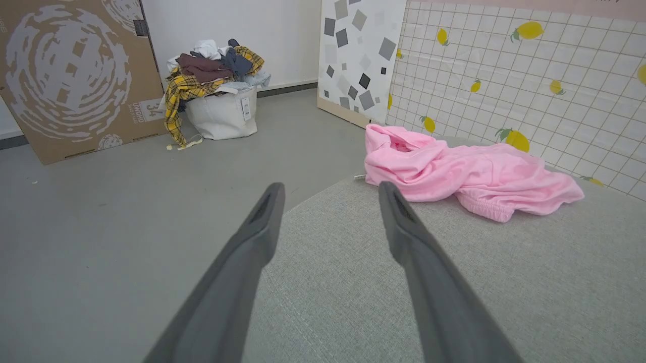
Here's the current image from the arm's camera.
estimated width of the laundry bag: 326mm
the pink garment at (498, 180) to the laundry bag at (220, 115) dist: 1196mm
